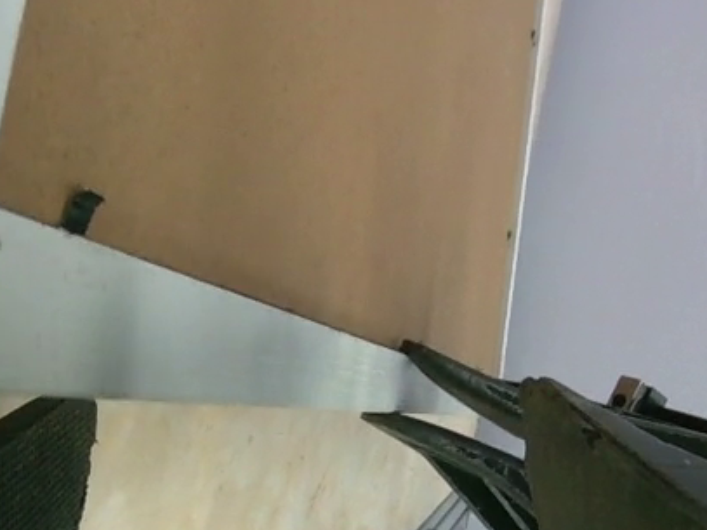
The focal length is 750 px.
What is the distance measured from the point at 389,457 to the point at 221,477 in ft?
0.76

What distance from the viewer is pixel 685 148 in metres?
0.80

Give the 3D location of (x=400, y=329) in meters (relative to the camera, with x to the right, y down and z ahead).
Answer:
(0.015, 0.022, 0.254)

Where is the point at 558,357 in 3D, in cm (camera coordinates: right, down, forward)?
(22.3, 10.2, 83.3)

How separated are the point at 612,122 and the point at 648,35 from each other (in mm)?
97

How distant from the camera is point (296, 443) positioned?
31.3 centimetres

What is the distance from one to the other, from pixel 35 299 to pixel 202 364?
0.04 meters

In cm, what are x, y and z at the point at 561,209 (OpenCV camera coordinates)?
(22.6, -6.0, 83.8)

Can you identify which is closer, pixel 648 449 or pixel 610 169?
pixel 648 449

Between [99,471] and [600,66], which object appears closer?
[99,471]

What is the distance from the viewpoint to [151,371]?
10.7 centimetres

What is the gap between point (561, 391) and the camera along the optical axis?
13.5cm

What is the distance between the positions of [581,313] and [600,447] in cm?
74.7

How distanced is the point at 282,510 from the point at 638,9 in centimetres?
72.2

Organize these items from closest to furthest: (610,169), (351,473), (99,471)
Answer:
(99,471) → (351,473) → (610,169)

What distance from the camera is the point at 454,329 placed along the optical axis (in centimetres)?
32.8

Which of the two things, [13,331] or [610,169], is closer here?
[13,331]

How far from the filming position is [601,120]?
2.729 feet

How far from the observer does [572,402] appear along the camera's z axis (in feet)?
0.42

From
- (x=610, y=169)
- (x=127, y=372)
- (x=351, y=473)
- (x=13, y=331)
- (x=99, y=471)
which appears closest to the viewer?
(x=13, y=331)

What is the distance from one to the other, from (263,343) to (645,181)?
0.75 metres

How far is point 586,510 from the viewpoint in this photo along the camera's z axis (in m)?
0.12

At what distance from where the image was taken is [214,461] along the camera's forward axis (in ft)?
0.80
